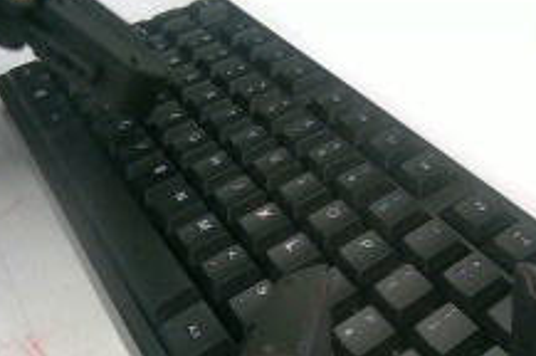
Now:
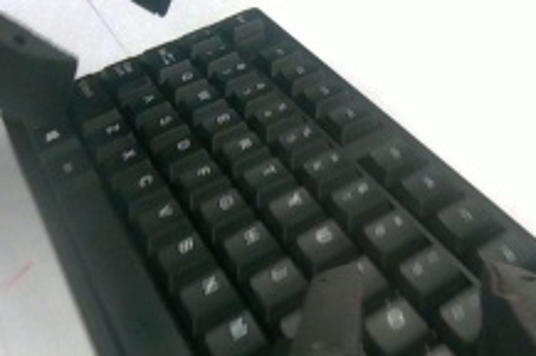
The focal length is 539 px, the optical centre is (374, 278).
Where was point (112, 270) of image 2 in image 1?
[97, 190]
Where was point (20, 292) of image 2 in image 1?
[14, 220]
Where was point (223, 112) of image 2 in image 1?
[191, 72]
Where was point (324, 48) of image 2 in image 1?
[280, 30]
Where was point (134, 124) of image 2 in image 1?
hidden
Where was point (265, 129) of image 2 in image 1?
[227, 84]
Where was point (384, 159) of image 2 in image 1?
[327, 103]
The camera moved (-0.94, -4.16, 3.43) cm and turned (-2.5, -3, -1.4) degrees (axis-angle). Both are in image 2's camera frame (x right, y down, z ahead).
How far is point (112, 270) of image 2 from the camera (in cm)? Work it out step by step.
In image 1: (97, 190)
Lens distortion: small
With the camera's turn undone = (97, 190) rotated by (2.5, 3, 1.4) degrees = (132, 162)
Disparity in y = 162 - 270 = -108 px
Pixels from centre = 162 - 278 = -116 px
Depth = (focal length × move down - pixels from centre × move ahead) / disparity = (539 × (-4.16) - (-116) × 3.43) / (-108) = (-2242.24 - (-397.88)) / (-108) = -1844.36 / (-108) = 17.1 cm
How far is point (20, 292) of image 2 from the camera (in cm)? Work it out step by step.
In image 1: (14, 220)
Lens distortion: small
With the camera's turn undone = (14, 220) rotated by (2.5, 3, 1.4) degrees = (53, 190)
Disparity in y = 190 - 292 = -102 px
Pixels from centre = 190 - 278 = -88 px
Depth = (focal length × move down - pixels from centre × move ahead) / disparity = (539 × (-4.16) - (-88) × 3.43) / (-102) = (-2242.24 - (-301.84)) / (-102) = -1940.4 / (-102) = 19.0 cm
